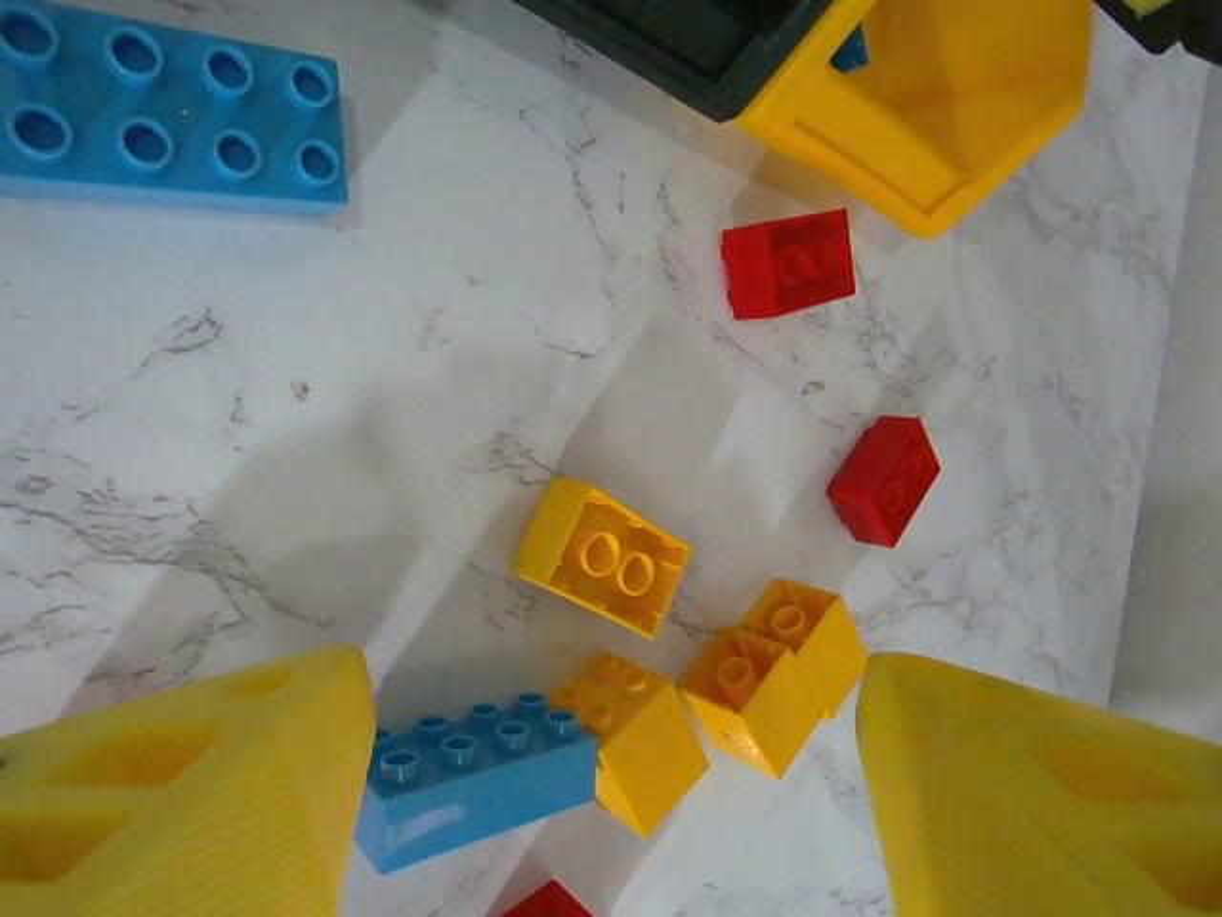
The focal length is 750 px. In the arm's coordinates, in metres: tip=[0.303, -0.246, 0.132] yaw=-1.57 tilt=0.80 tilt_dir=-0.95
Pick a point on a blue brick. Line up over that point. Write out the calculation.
Blue brick: at (451, 784)
Spot straight below the gripper: (308, 537)
Error right in the picture ~ 0.023 m
Error up in the picture ~ -0.059 m
Picture right, in the arm's axes = (cos(yaw), sin(yaw)) = (cos(-1.57), sin(-1.57)) = (0.001, -1.000)
Picture up, in the arm's axes = (-sin(yaw), cos(yaw)) = (1.000, 0.001)
Move = error right * picture right + error up * picture up = 0.023 * (0.001, -1.000) + (-0.059) * (1.000, 0.001) = (-0.059, -0.023) m
Goal = tip + move = (0.303, -0.246) + (-0.059, -0.023) = (0.244, -0.269) m
Length of the move = sqrt((-0.059)**2 + (-0.023)**2) = 0.063 m
Lined up to begin with (within 0.02 m)? 0.063 >= 0.02, so no
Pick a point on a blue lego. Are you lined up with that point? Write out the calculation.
Blue lego: at (125, 109)
Spot straight below the gripper: (308, 537)
Error right in the picture ~ -0.039 m
Error up in the picture ~ 0.090 m
Picture right, in the arm's axes = (cos(yaw), sin(yaw)) = (cos(-1.57), sin(-1.57)) = (0.001, -1.000)
Picture up, in the arm's axes = (-sin(yaw), cos(yaw)) = (1.000, 0.001)
Move = error right * picture right + error up * picture up = -0.039 * (0.001, -1.000) + 0.090 * (1.000, 0.001) = (0.090, 0.039) m
Goal = tip + move = (0.303, -0.246) + (0.090, 0.039) = (0.393, -0.207) m
Length of the move = sqrt(0.090**2 + 0.039**2) = 0.098 m
Lined up (within 0.02 m)? 0.098 >= 0.02, so no
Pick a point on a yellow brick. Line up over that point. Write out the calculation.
Yellow brick: at (587, 549)
Spot straight below the gripper: (308, 537)
Error right in the picture ~ 0.074 m
Error up in the picture ~ -0.009 m
Picture right, in the arm's axes = (cos(yaw), sin(yaw)) = (cos(-1.57), sin(-1.57)) = (0.001, -1.000)
Picture up, in the arm's axes = (-sin(yaw), cos(yaw)) = (1.000, 0.001)
Move = error right * picture right + error up * picture up = 0.074 * (0.001, -1.000) + (-0.009) * (1.000, 0.001) = (-0.009, -0.074) m
Goal = tip + move = (0.303, -0.246) + (-0.009, -0.074) = (0.294, -0.320) m
Length of the move = sqrt((-0.009)**2 + (-0.074)**2) = 0.075 m
Lined up to begin with (within 0.02 m)? 0.075 >= 0.02, so no
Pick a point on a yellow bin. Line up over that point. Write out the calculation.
Yellow bin: at (969, 85)
Spot straight below the gripper: (308, 537)
Error right in the picture ~ 0.238 m
Error up in the picture ~ 0.158 m
Picture right, in the arm's axes = (cos(yaw), sin(yaw)) = (cos(-1.57), sin(-1.57)) = (0.001, -1.000)
Picture up, in the arm's axes = (-sin(yaw), cos(yaw)) = (1.000, 0.001)
Move = error right * picture right + error up * picture up = 0.238 * (0.001, -1.000) + 0.158 * (1.000, 0.001) = (0.158, -0.238) m
Goal = tip + move = (0.303, -0.246) + (0.158, -0.238) = (0.461, -0.484) m
Length of the move = sqrt(0.158**2 + (-0.238)**2) = 0.286 m
Lined up to begin with (within 0.02 m)? 0.286 >= 0.02, so no
